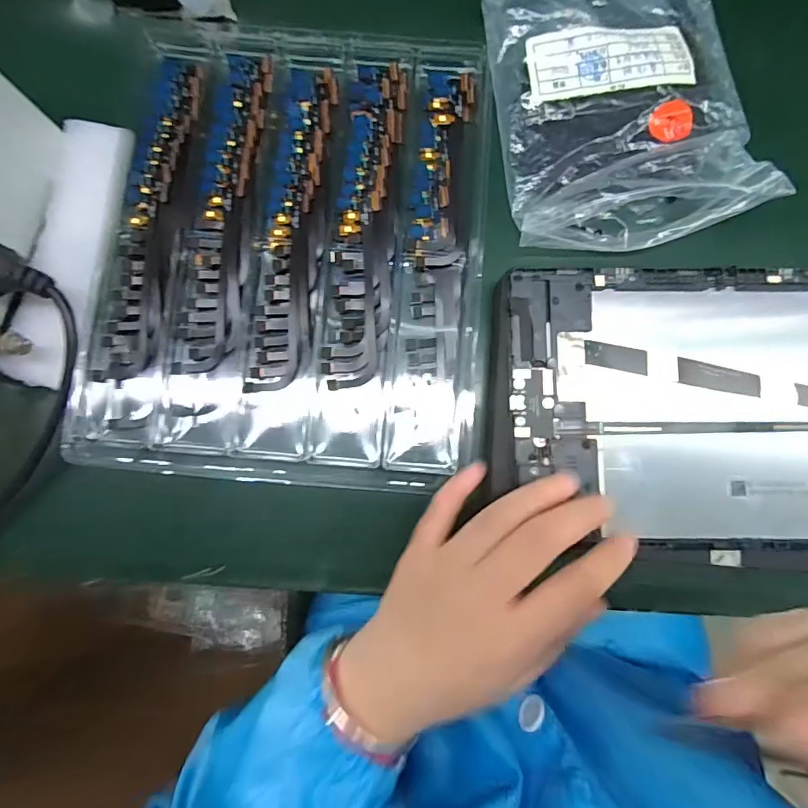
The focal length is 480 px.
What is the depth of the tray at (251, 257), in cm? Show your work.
Endpoints: (280, 30), (280, 484)
True size ≈ 26.4 cm
Size in pixels = 484 − 30 = 454 px
Distance = focal length × true size ÷ size in pixels = 480 × 26.4 ÷ 454 = 27.9 cm
